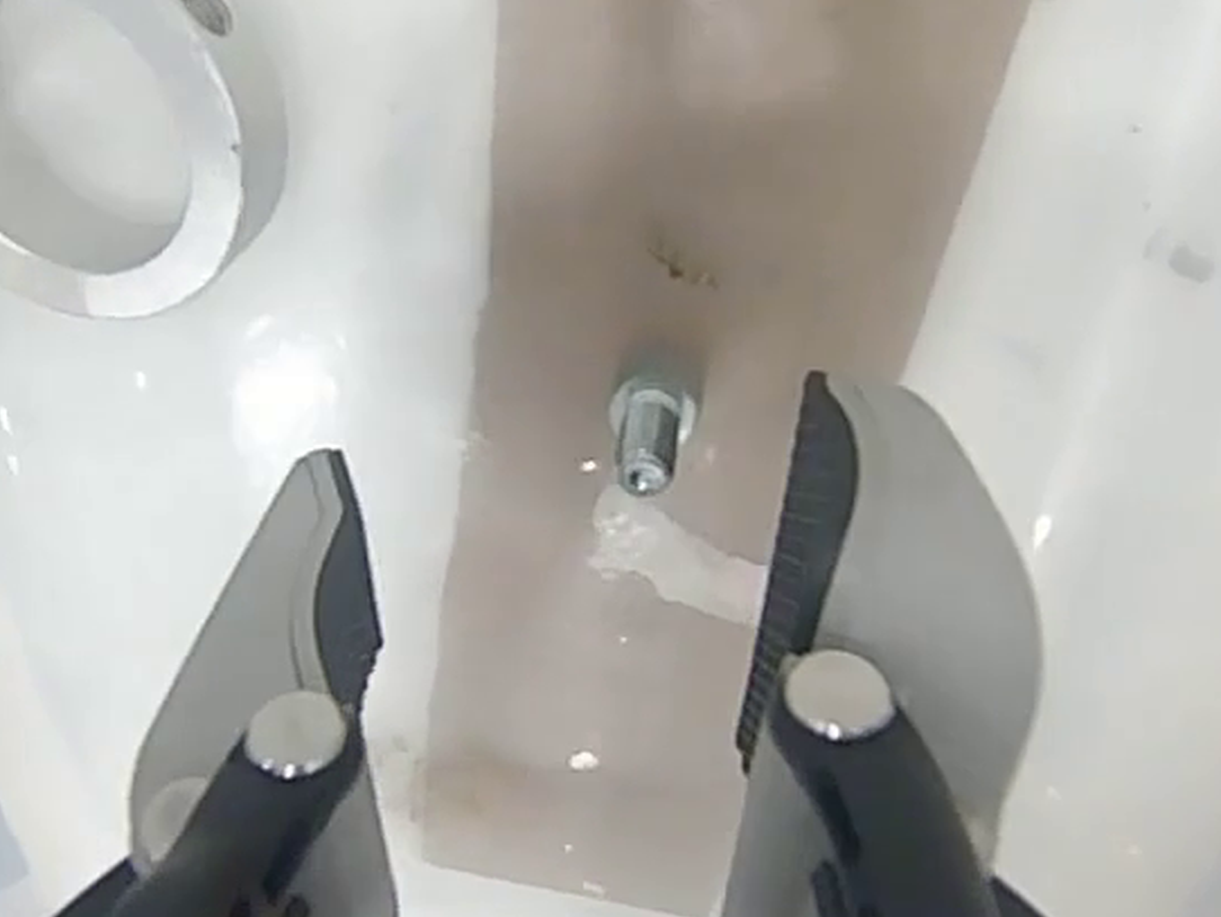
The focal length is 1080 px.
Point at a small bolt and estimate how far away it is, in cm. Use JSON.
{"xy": [649, 433], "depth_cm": 15.3}
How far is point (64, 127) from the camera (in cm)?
14.1
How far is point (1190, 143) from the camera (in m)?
0.123
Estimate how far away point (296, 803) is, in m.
0.083
